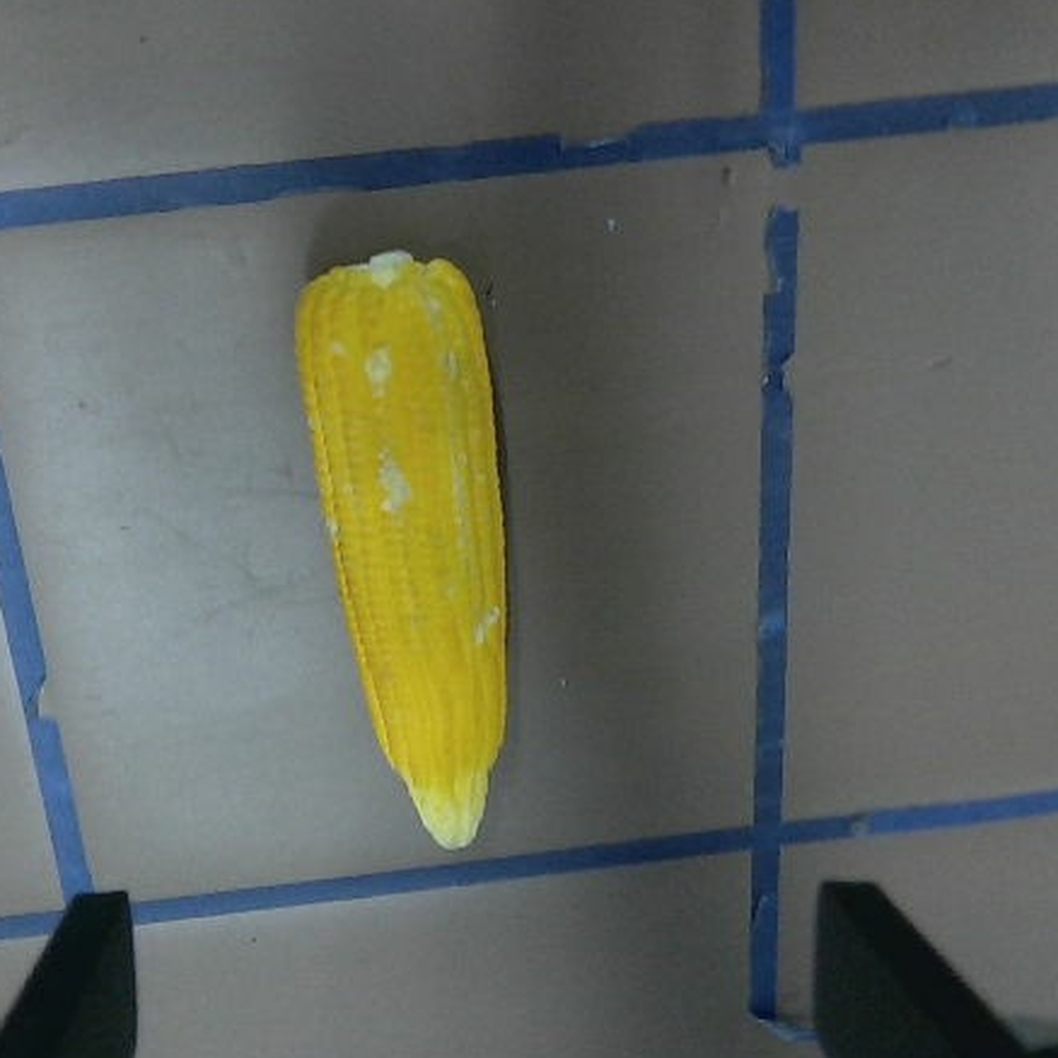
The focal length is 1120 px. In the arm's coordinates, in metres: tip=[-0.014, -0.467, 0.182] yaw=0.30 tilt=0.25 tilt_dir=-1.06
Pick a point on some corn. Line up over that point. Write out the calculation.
Corn: at (390, 339)
Where the gripper would land: (394, 538)
Error right in the image: about -0.001 m
Error up in the image: about 0.054 m
Image right, in the arm's axes = (cos(yaw), sin(yaw)) = (cos(0.30), sin(0.30)) = (0.955, 0.296)
Image up, in the arm's axes = (-sin(yaw), cos(yaw)) = (-0.296, 0.955)
Move = error right * image right + error up * image up = -0.001 * (0.955, 0.296) + 0.054 * (-0.296, 0.955) = (-0.017, 0.051) m
New position = tip + move = (-0.014, -0.467) + (-0.017, 0.051) = (-0.031, -0.416) m
Length of the move = sqrt((-0.017)^2 + 0.051^2) = 0.054 m
Already lined up (within 0.02 m)? 0.054 >= 0.02, so no
